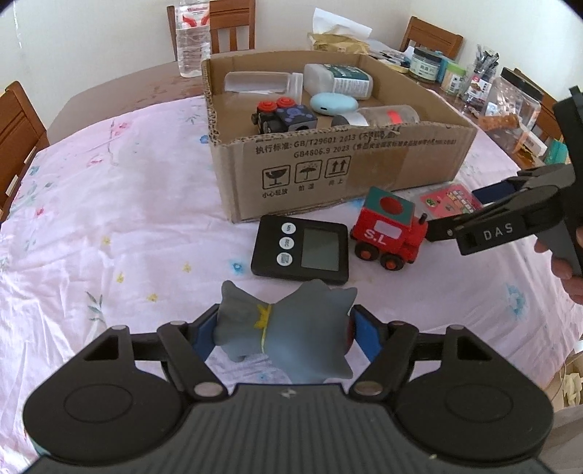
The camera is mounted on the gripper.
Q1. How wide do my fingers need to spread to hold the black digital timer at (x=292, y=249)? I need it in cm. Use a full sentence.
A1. From the image, the width of the black digital timer at (x=292, y=249) is estimated at 6.7 centimetres.

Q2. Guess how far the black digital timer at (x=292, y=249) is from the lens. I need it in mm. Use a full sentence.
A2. The distance from the camera to the black digital timer at (x=292, y=249) is 193 millimetres.

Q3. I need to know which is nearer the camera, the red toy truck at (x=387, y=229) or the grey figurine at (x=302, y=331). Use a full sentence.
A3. Between the red toy truck at (x=387, y=229) and the grey figurine at (x=302, y=331), the one more in the foreground is the grey figurine.

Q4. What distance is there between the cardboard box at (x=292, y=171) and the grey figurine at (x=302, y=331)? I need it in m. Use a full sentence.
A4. The segment joining the cardboard box at (x=292, y=171) and the grey figurine at (x=302, y=331) has a length of 0.111 metres.

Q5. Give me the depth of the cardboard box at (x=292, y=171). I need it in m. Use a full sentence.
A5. The cardboard box at (x=292, y=171) lies at roughly 0.185 metres from the camera.

